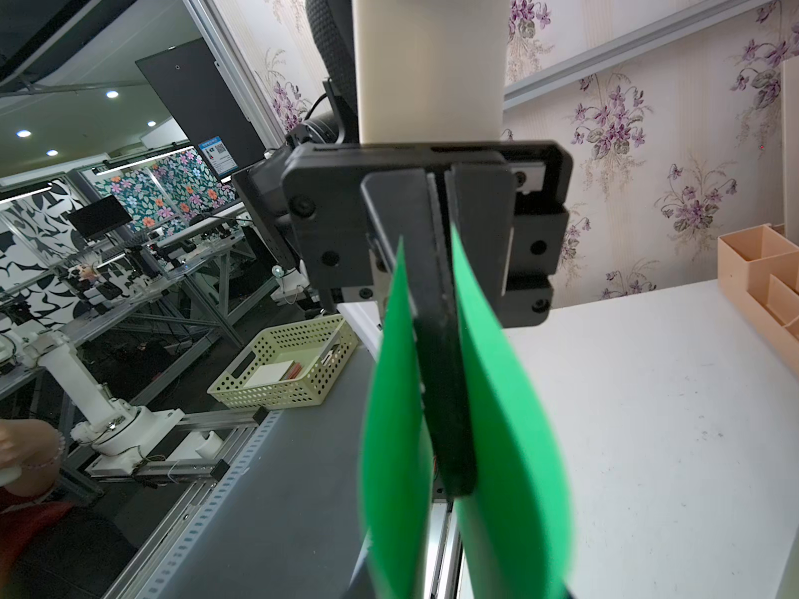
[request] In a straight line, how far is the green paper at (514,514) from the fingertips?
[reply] 5.0 centimetres.
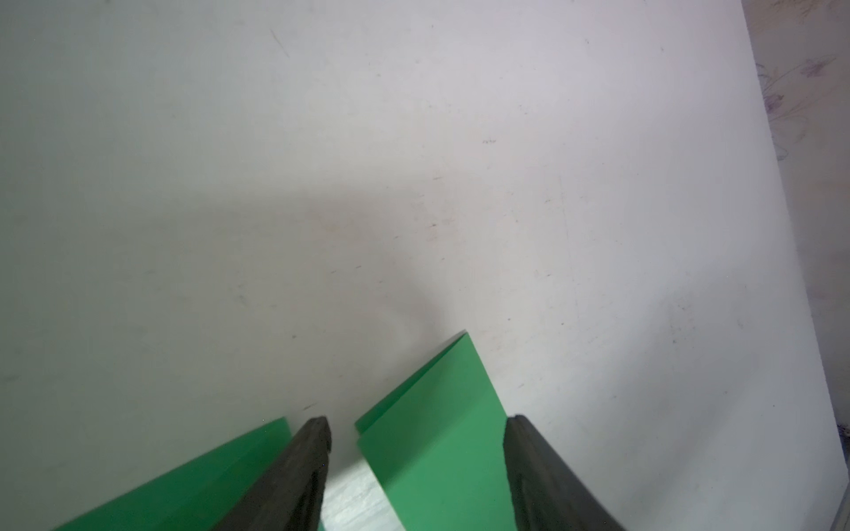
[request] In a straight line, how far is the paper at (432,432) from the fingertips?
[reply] 3.3 centimetres.
